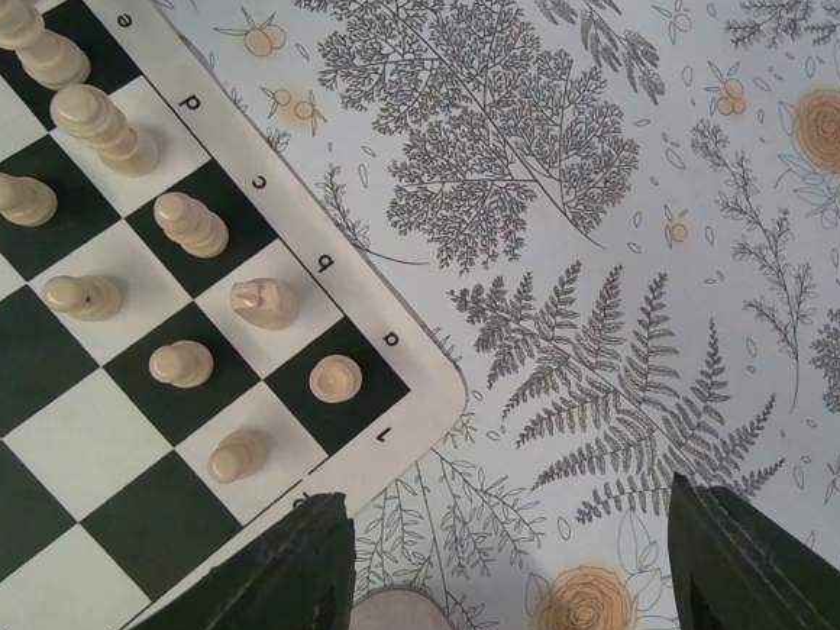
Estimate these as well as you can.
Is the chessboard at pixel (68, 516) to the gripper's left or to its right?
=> Looks like left.
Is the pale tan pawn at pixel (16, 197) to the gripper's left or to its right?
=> Looks like left.
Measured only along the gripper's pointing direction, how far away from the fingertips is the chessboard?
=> Around 8.0 cm forward.
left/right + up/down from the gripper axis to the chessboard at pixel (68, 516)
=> It's 15.3 cm left and 8.0 cm down in the gripper's frame.
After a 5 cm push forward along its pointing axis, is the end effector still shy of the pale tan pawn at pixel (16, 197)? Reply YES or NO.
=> YES.
